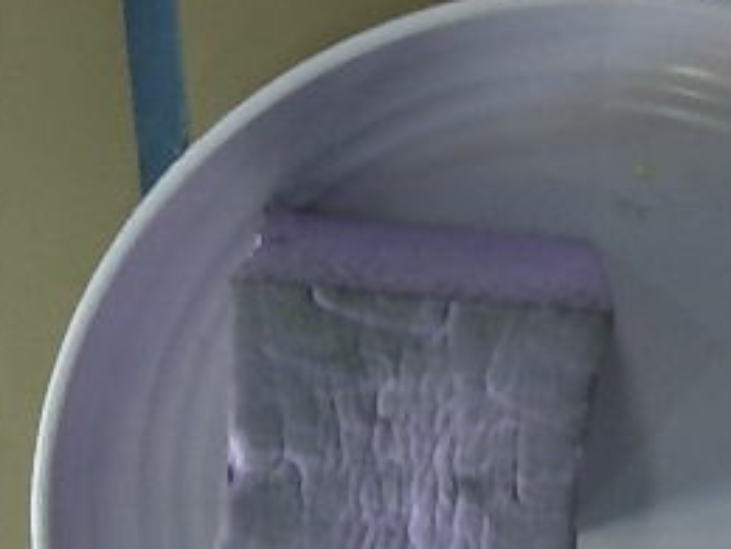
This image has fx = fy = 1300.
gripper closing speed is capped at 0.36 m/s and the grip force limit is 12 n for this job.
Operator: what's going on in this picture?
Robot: a block with a crinkled grayish top and a purple side sits in a round, pale plate or shallow bowl on a tan surface with a blue strip.
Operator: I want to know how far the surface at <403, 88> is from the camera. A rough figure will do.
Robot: Approx. 22 cm
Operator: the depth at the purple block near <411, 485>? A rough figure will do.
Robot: Approx. 20 cm
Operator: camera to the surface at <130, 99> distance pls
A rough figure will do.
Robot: Approx. 24 cm
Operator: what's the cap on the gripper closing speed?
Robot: the closing speed is capped at 0.36 m/s.
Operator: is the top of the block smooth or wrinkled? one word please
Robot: wrinkled
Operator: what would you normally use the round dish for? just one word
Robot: food
